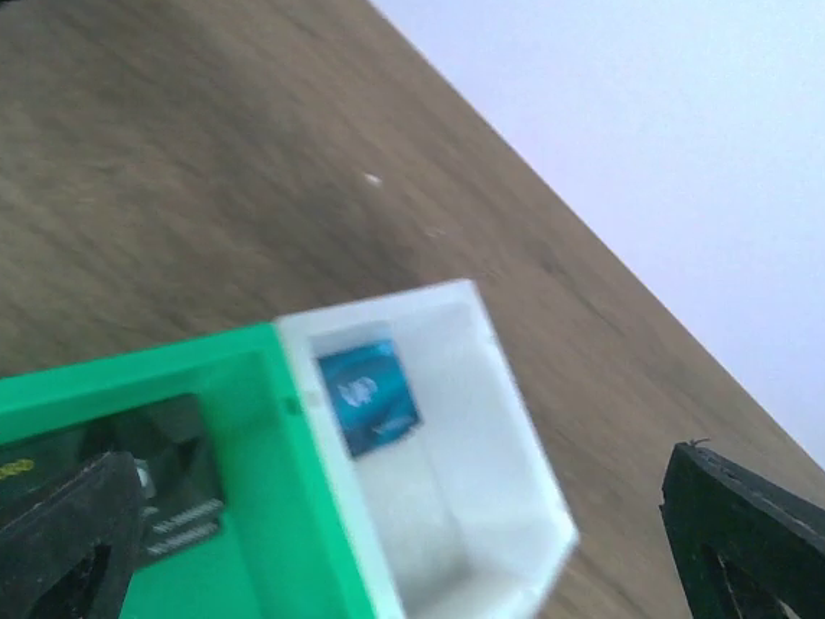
If x were measured leftward from the right edge, which of the green tray at x=280, y=562 and the image centre would have the higher x, the object or the centre?
Answer:
the object
Hit the green tray at x=280, y=562 from its right side, as seen in the image: would it move toward the picture's middle?
Answer:
no
